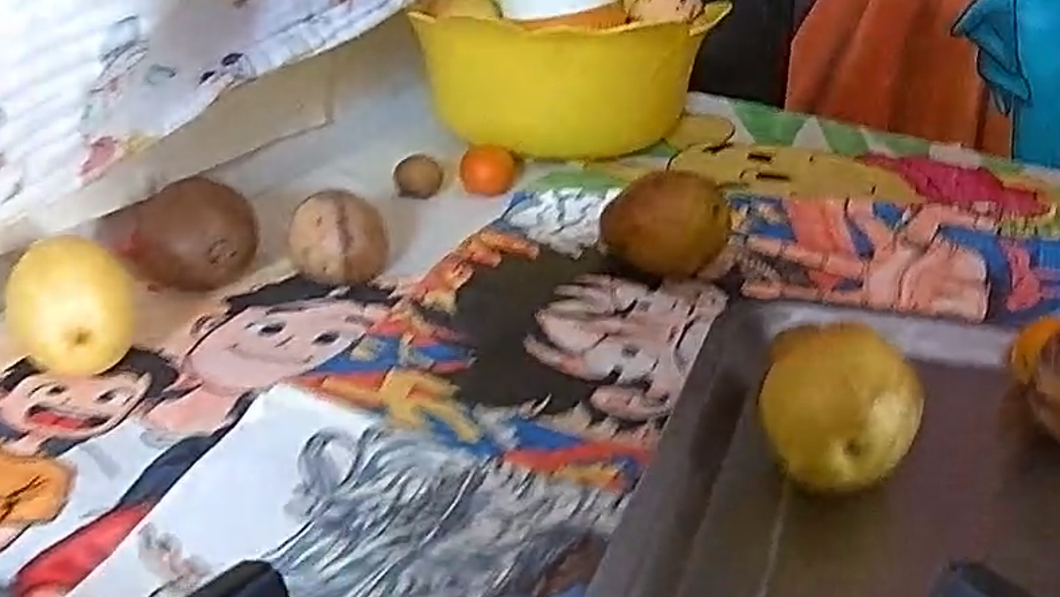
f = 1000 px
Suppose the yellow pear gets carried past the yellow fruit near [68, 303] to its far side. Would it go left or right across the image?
left
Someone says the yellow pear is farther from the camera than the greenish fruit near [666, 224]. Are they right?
no
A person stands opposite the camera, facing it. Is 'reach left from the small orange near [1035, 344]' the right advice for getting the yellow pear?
no
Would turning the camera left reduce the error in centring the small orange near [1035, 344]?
no
